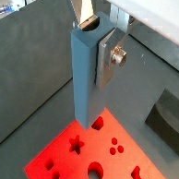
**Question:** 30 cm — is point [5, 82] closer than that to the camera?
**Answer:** Nope

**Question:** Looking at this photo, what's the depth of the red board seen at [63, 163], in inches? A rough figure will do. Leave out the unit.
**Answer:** 13

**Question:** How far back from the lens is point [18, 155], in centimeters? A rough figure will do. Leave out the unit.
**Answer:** 37

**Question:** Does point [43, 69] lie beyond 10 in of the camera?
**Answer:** Yep

